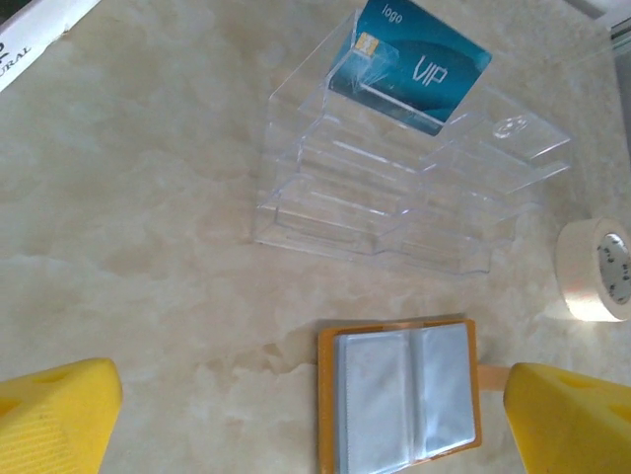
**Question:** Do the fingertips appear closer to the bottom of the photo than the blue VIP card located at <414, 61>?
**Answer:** yes

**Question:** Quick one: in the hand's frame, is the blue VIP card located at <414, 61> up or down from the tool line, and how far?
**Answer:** 0.067m up

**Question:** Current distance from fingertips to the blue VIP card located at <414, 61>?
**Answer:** approx. 0.184m

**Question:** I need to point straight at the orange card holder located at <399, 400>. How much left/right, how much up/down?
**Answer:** 0.064m right, 0.154m down

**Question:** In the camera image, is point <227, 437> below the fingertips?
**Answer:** yes

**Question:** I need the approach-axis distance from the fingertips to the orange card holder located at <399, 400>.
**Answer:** approx. 0.131m

